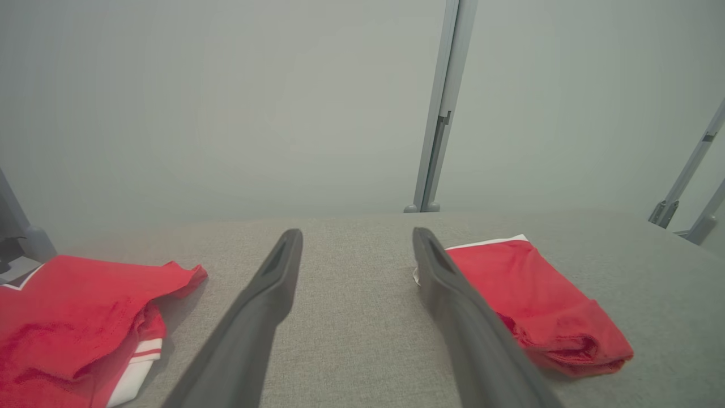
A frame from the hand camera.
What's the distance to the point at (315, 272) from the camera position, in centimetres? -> The point at (315, 272) appears at a camera distance of 33.6 cm.
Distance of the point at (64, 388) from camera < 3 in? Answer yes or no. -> No
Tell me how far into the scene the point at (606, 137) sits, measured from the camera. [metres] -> Along the camera's viewing axis, the point at (606, 137) is 0.831 m out.
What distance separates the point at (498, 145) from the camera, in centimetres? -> The depth of the point at (498, 145) is 78.6 cm.
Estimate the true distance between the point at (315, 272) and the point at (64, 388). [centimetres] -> Between the point at (315, 272) and the point at (64, 388), the distance is 22.4 cm.
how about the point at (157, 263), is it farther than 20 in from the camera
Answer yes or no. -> No
